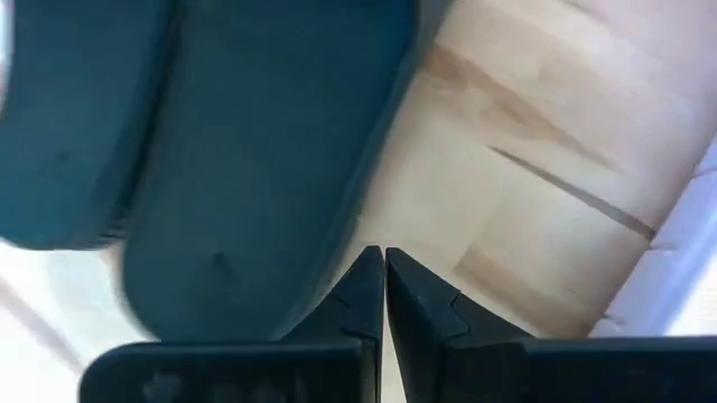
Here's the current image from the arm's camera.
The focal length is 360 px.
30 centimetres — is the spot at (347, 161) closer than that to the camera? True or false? True.
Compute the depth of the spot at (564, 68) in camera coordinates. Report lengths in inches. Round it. 5 inches.
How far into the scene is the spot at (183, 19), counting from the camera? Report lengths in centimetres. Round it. 14 centimetres.
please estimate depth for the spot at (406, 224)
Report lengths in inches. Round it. 5 inches.
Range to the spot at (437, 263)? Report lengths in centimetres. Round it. 13 centimetres.
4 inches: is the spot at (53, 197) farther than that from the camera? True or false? True.
